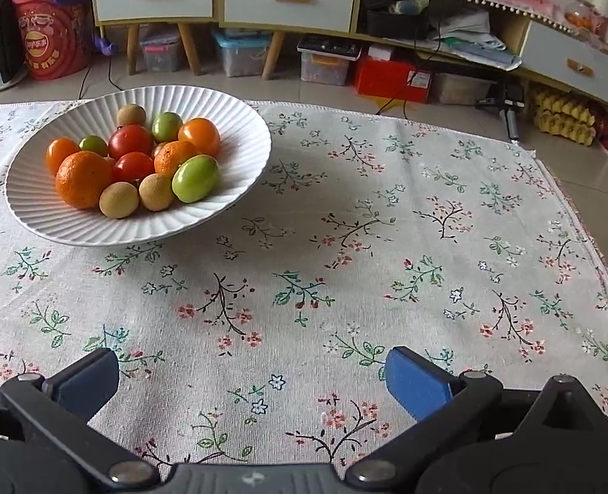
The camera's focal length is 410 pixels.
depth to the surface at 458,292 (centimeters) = 27.7
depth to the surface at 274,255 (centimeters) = 28.3
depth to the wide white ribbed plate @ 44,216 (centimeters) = 23.5
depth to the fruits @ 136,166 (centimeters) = 27.2
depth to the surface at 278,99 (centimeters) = 111.3
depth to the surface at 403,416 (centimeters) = 21.2
